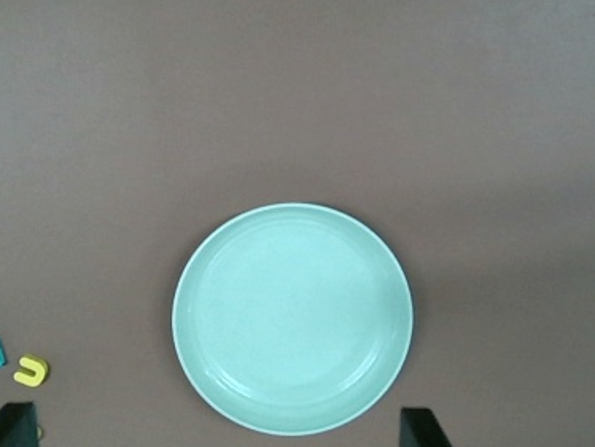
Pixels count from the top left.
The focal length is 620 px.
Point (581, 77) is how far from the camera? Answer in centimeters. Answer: It's 52.1 centimetres away.
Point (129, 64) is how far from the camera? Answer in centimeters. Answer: It's 49.6 centimetres away.
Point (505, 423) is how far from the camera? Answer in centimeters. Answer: It's 56.3 centimetres away.
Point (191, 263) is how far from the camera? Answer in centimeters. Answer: It's 50.0 centimetres away.
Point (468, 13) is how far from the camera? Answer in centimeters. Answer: It's 50.7 centimetres away.
